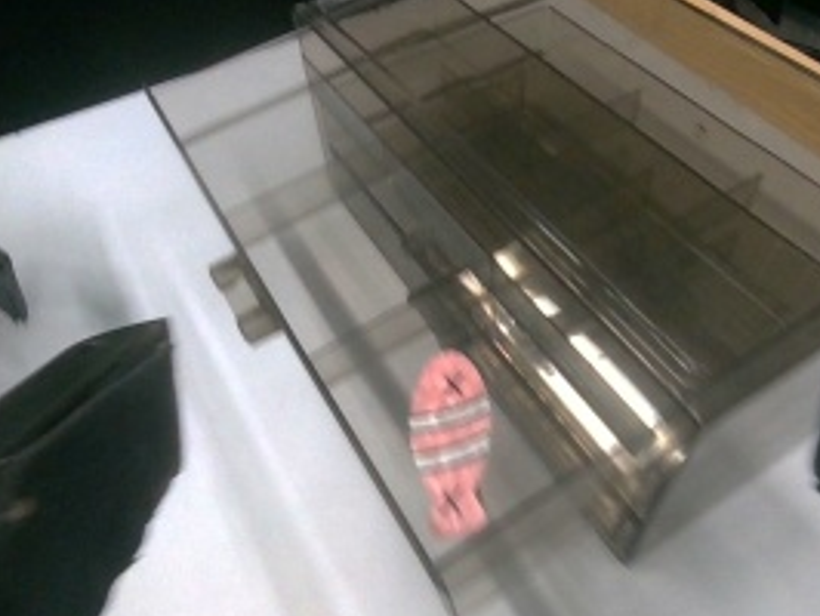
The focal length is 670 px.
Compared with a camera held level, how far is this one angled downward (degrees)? 52
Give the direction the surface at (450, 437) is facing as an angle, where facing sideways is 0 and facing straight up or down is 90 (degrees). 88
